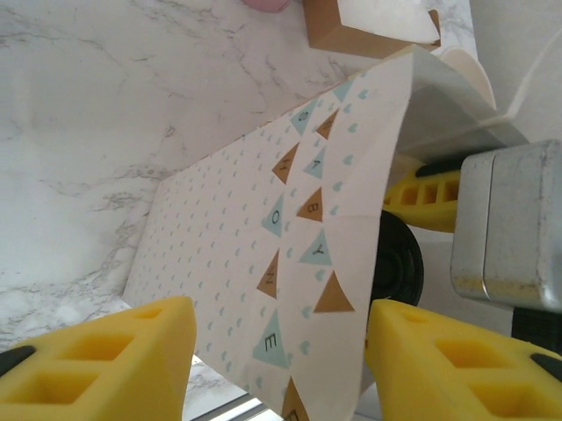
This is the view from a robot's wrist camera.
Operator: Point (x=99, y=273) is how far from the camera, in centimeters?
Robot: approximately 28.9 cm
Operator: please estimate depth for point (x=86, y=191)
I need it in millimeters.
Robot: approximately 289 mm
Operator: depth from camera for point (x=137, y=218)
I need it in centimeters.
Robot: approximately 30.9 cm
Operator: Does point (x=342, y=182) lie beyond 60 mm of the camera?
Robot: yep
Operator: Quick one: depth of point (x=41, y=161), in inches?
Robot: approximately 10.7 in
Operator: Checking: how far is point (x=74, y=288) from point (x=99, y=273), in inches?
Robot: approximately 0.8 in
